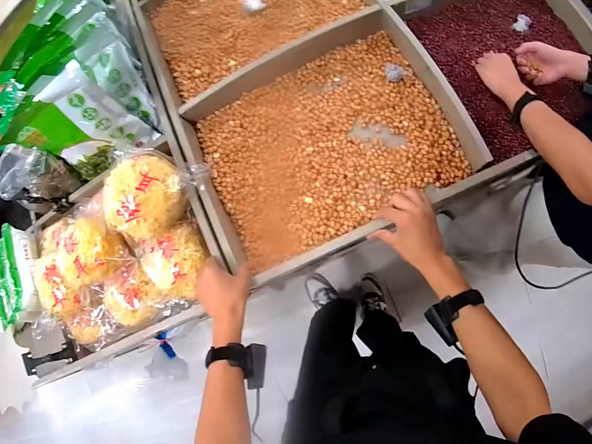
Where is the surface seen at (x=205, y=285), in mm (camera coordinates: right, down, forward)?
(-145, 100, 529)

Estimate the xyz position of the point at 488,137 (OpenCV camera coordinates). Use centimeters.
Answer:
(38.9, -18.3, 60.9)

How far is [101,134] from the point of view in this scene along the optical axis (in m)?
0.569

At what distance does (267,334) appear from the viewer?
1.446 metres

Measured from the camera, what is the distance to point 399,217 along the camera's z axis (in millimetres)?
510

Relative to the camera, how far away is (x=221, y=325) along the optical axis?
0.491 metres

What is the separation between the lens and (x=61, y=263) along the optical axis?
1.919 feet

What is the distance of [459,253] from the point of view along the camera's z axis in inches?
52.73

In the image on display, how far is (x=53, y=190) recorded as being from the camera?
0.679 metres

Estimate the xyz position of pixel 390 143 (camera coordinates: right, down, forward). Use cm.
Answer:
(19.0, -16.1, 66.4)

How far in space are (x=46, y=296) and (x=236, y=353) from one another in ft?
1.539

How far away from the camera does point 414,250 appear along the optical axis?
0.486 meters

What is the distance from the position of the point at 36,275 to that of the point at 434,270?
0.759m

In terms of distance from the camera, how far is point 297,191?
66.7cm

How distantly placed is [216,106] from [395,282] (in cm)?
114.2

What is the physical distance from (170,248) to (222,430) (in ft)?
1.151

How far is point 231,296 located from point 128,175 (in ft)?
0.900

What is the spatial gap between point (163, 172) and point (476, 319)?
0.534 m
